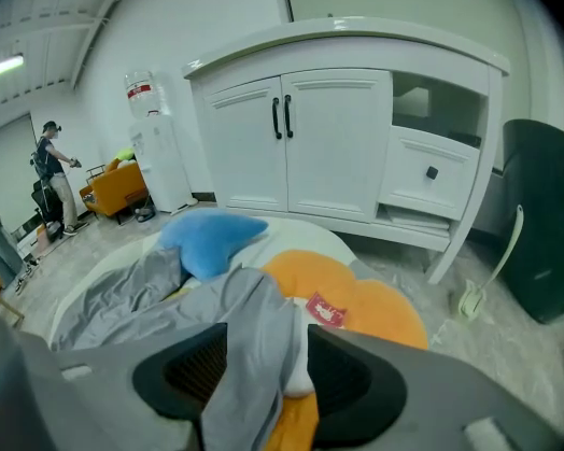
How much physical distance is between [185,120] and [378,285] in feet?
4.987

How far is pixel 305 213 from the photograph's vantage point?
1.942 feet

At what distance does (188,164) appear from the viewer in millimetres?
1266

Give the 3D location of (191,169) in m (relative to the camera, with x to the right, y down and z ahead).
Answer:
(-0.783, -0.510, 1.287)

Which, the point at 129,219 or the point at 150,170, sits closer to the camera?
the point at 150,170

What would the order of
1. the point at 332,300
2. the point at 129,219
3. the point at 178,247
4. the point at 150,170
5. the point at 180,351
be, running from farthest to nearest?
the point at 129,219, the point at 150,170, the point at 178,247, the point at 332,300, the point at 180,351

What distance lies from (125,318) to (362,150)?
0.671 m

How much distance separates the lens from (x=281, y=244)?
42.8 cm

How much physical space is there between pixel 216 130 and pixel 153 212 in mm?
1281

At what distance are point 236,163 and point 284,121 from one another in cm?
22.9

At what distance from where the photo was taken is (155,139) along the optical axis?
102.1cm

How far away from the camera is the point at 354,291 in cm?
20.1

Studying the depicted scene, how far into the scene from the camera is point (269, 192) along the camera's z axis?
1.949ft

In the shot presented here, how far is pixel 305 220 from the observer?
595 millimetres

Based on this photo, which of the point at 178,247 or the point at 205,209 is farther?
the point at 205,209

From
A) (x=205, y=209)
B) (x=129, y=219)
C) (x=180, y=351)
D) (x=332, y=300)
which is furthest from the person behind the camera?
(x=129, y=219)

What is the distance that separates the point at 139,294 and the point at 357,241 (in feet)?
2.684

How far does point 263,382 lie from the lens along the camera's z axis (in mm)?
115

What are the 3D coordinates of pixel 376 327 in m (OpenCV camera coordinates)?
(0.106, 0.108, 0.147)

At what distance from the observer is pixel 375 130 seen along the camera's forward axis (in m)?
0.384

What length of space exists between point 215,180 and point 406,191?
0.676 meters

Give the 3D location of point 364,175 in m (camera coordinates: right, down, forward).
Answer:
(0.240, -0.147, 0.455)

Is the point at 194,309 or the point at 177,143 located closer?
the point at 194,309
